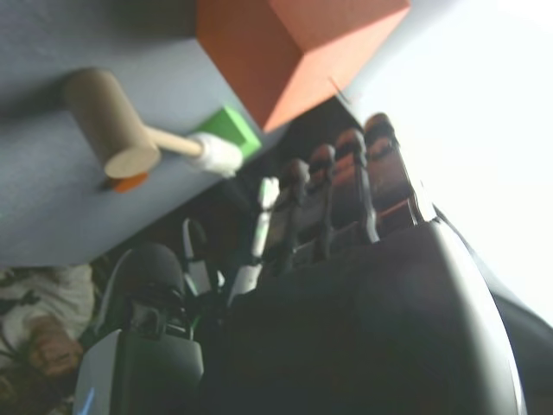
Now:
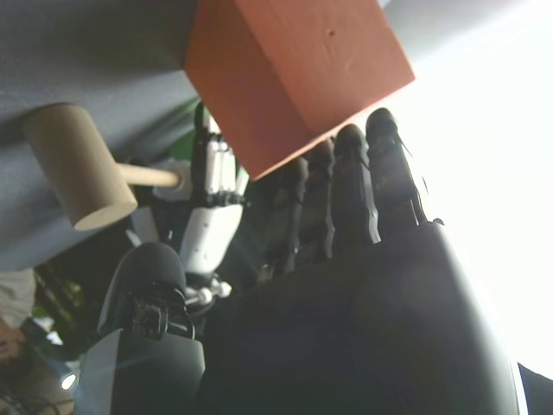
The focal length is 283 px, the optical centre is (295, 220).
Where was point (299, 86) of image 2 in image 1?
[292, 15]
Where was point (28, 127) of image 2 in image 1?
[66, 90]
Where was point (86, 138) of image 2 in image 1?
[113, 94]
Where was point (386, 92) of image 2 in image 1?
[381, 19]
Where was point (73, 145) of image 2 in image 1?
[103, 100]
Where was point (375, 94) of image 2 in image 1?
[370, 21]
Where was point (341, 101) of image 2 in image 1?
[335, 27]
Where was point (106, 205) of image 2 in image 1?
[131, 147]
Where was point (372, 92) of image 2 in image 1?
[367, 18]
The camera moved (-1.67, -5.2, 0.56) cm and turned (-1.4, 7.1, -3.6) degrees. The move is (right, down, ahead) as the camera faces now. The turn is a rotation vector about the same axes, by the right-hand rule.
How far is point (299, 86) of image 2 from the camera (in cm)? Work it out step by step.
In image 1: (292, 15)
Lens distortion: small
With the camera's turn undone = (292, 15) rotated by (1.4, -7.1, 3.6) degrees = (270, 2)
Shift in y = 2 - 86 = -84 px
Pixels from centre = 2 - 220 = -218 px
Depth = (focal length * move down - pixels from centre * move ahead) / shift = (283 * (-5.2) - (-218) * 0.56) / (-84) = (-1471.6 - (-122.08)) / (-84) = -1349.52 / (-84) = 16.1 cm
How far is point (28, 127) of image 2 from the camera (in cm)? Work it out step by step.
In image 1: (66, 90)
Lens distortion: small
With the camera's turn undone = (66, 90) rotated by (1.4, -7.1, 3.6) degrees = (8, 48)
Shift in y = 48 - 127 = -79 px
Pixels from centre = 48 - 220 = -172 px
Depth = (focal length * move down - pixels from centre * move ahead) / shift = (283 * (-5.2) - (-172) * 0.56) / (-79) = (-1471.6 - (-96.32)) / (-79) = -1375.28 / (-79) = 17.4 cm
